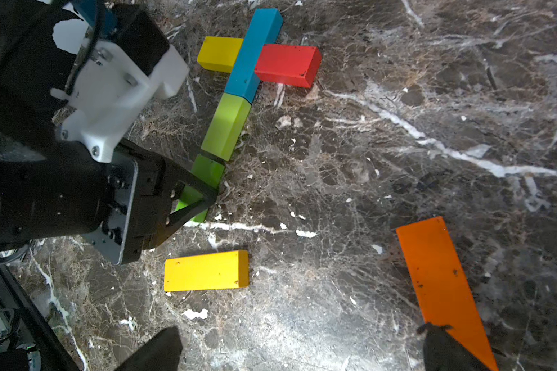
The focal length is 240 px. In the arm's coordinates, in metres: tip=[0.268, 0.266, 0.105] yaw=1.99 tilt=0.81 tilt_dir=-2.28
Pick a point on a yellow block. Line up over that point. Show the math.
Yellow block: pixel (206, 271)
Where the gripper would land: (351, 307)
Error right in the picture ≈ -0.127 m
Error up in the picture ≈ 0.023 m
Picture right, in the arm's axes = (cos(yaw), sin(yaw)) = (cos(1.99), sin(1.99)) = (-0.407, 0.913)
Picture up, in the arm's axes = (-sin(yaw), cos(yaw)) = (-0.913, -0.407)
Move = error right × picture right + error up × picture up = -0.127 × (-0.407, 0.913) + 0.023 × (-0.913, -0.407) = (0.031, -0.125) m
New position = tip + move = (0.268, 0.266) + (0.031, -0.125) = (0.299, 0.141) m
Length of the move = √(0.031² + (-0.125)²) = 0.129 m
Already lined up (within 0.02 m)? 0.129 ≥ 0.02, so no
